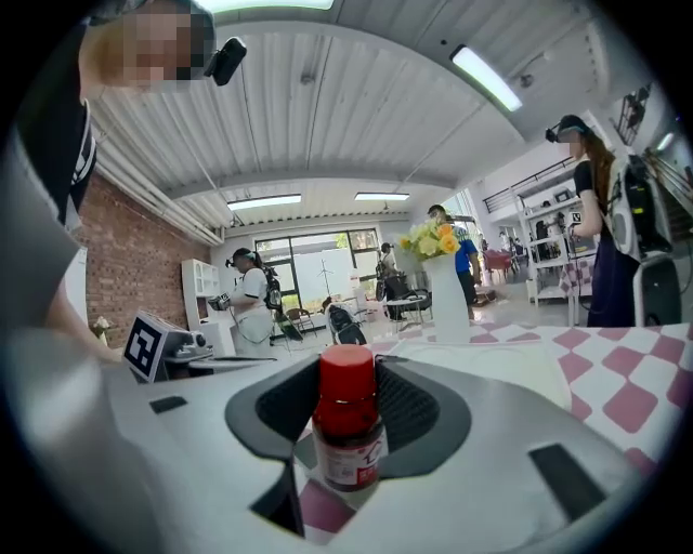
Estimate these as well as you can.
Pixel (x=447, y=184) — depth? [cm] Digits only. 326.4
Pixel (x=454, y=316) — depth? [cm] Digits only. 36.5
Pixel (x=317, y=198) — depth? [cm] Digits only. 340.1
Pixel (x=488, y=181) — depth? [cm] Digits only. 379.1
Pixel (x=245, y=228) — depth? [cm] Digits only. 374.5
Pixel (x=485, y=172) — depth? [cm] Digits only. 248.6
